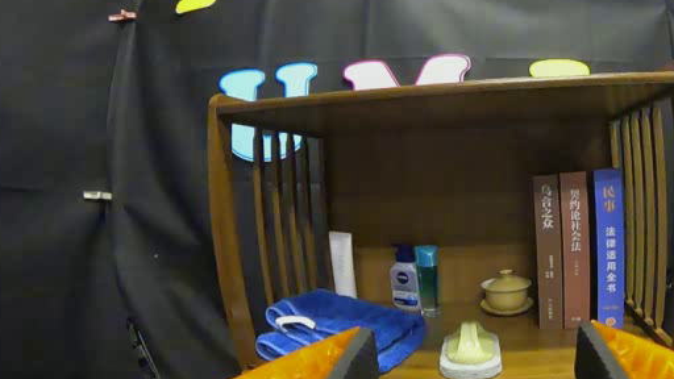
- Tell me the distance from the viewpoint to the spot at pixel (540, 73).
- about 40.2 in
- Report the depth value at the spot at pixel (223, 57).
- about 51.2 in
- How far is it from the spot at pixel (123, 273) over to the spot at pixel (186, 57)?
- about 33.3 in
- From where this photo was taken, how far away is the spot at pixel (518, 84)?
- about 15.4 in
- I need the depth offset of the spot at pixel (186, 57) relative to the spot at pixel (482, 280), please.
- about 24.1 in
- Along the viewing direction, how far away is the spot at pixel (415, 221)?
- about 30.5 in
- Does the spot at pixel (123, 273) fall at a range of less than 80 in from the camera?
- yep
